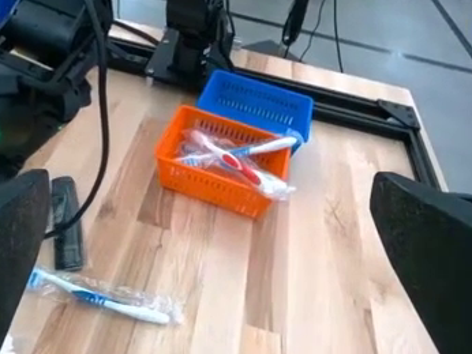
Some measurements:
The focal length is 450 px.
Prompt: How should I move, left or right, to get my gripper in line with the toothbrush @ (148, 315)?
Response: Left

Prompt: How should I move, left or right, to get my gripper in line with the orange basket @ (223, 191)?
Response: Right

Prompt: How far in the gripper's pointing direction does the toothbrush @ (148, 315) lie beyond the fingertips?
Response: 22.6 cm

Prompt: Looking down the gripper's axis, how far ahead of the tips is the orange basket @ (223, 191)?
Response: 35.2 cm

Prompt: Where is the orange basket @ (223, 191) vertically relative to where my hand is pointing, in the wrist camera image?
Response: Down by 20.9 cm

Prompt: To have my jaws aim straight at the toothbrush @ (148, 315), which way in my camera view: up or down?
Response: Down

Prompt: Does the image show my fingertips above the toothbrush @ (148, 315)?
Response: Yes

